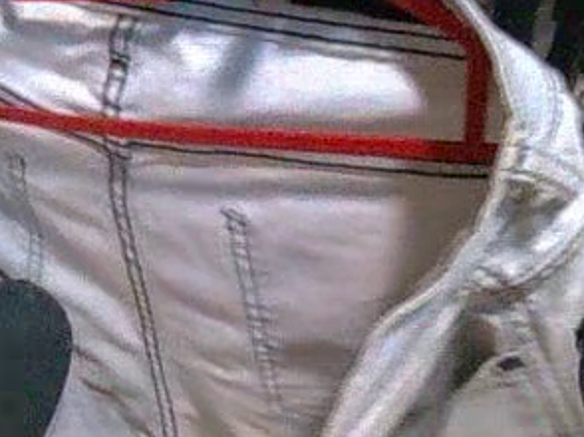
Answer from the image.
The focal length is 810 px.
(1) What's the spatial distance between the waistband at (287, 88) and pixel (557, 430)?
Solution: 17.5 centimeters
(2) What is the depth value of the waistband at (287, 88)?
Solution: 30.2 centimeters
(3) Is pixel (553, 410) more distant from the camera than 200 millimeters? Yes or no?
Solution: Yes
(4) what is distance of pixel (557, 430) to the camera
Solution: 32.8 centimeters
